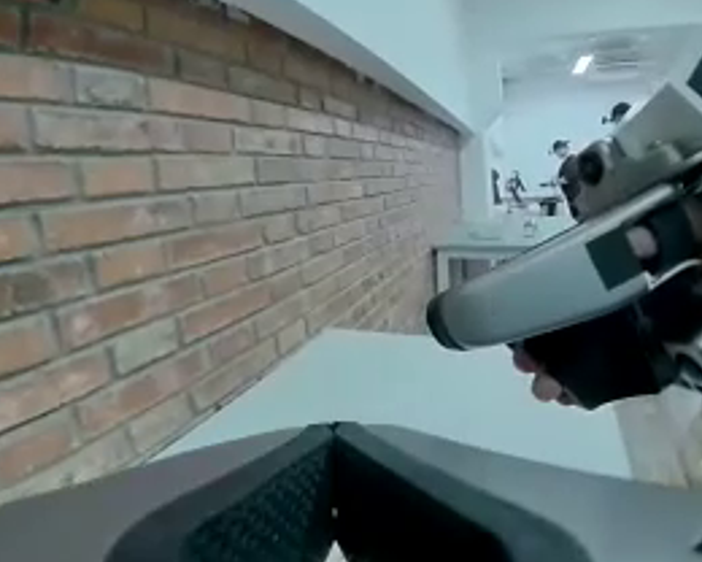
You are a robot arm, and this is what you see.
### Relative to the camera, is the surface at (106, 22) farther off than the surface at (436, 244)? Answer yes or no.
No

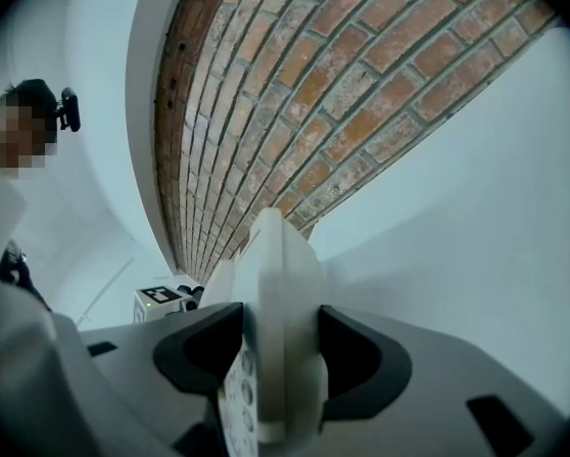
### Relative to the camera, is the surface at (274, 341) farther off than the surface at (417, 238)? Answer yes or no.
No

